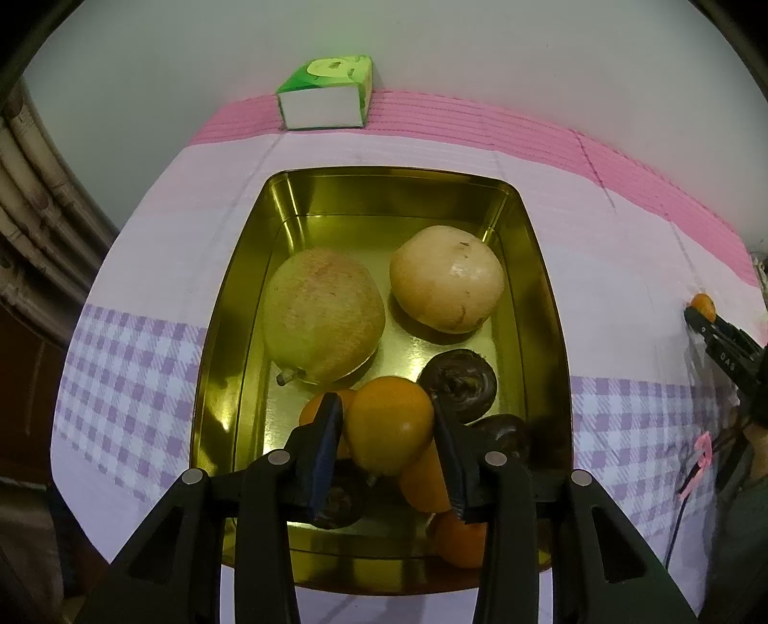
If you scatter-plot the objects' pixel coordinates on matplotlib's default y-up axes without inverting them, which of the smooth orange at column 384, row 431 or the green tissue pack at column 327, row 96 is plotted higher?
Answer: The smooth orange
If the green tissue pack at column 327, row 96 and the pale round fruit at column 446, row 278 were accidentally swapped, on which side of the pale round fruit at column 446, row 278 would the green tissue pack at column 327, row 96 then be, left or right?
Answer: Right
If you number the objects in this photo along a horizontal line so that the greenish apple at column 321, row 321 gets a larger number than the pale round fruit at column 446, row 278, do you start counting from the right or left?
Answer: Right
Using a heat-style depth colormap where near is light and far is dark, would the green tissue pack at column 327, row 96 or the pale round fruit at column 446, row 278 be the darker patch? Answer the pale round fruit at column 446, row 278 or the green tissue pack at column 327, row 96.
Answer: The green tissue pack
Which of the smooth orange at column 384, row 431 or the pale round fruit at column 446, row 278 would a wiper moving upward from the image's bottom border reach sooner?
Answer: The smooth orange
